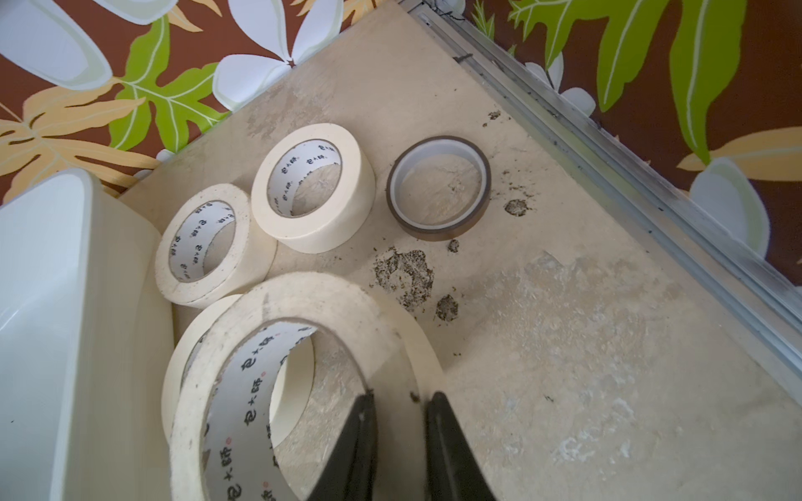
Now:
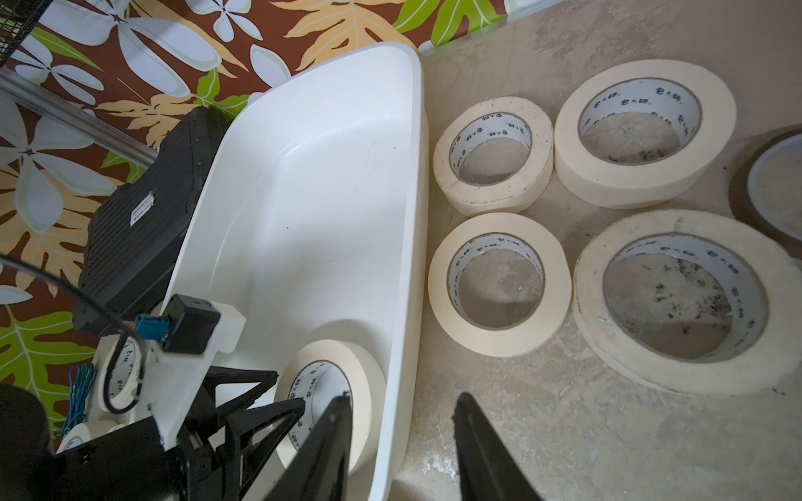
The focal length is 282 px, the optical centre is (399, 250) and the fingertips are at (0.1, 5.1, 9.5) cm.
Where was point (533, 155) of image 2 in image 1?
[238, 232]
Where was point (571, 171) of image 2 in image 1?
[271, 235]
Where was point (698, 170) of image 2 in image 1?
[348, 203]
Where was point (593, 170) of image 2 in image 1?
[282, 229]
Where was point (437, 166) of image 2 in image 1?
[158, 275]
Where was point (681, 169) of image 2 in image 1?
[338, 206]
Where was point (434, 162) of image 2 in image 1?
[155, 272]
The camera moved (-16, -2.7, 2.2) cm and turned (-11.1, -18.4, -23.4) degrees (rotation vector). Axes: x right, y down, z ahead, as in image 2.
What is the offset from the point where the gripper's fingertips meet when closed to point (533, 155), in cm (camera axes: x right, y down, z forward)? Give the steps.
In image 1: (238, 232)
Lens distortion: small
With the camera's turn undone = (238, 232) rotated by (11.1, 18.4, 23.4) degrees = (365, 140)
Disparity in x = 365 − 533 = -168 px
Pixels from centre = 365 − 399 = -34 px
Depth = (focal length × move right − pixels from centre × move ahead) ÷ disparity = (282 × (-16) − (-34) × 2.2) ÷ (-168) = (-4512 − (-74.8)) ÷ (-168) = -4437.2 ÷ (-168) = 26.4 cm
Right of the camera ≈ 12.6 cm
Down from the camera ≈ -8.3 cm
From the fingertips = (right, down, depth) − fingertips = (12.6, -8.3, 26.4) − (0.1, 5.1, 9.5) = (12.5, -13.4, 16.9) cm
Between the fingers? no
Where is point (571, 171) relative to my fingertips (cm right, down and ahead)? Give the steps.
In image 1: (271, 235)
Lens distortion: small
With the camera's turn undone = (271, 235) rotated by (11.1, 18.4, 23.4) degrees = (390, 153)
Disparity in x = 390 − 571 = -181 px
Pixels from centre = 390 − 399 = -9 px
Depth = (focal length × move right − pixels from centre × move ahead) ÷ disparity = (282 × (-16) − (-9) × 2.2) ÷ (-181) = (-4512 − (-19.8)) ÷ (-181) = -4492.2 ÷ (-181) = 24.8 cm
Right of the camera ≈ 15.2 cm
Down from the camera ≈ -6.4 cm
From the fingertips = (right, down, depth) − fingertips = (15.2, -6.4, 24.8) − (0.1, 5.1, 9.5) = (15.1, -11.5, 15.3) cm
Between the fingers? no
